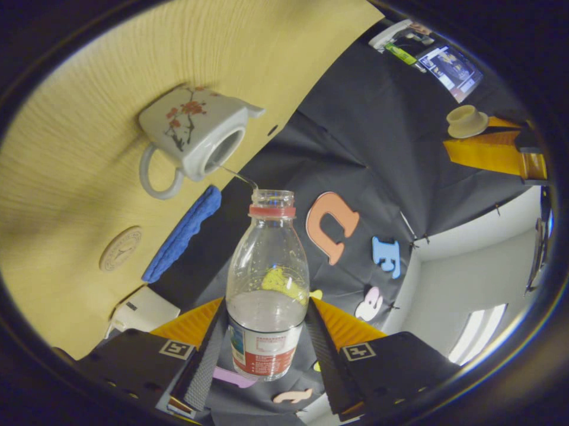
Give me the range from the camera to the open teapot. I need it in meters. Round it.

about 0.07 m

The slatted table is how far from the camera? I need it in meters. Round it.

I can't spot any slatted table.

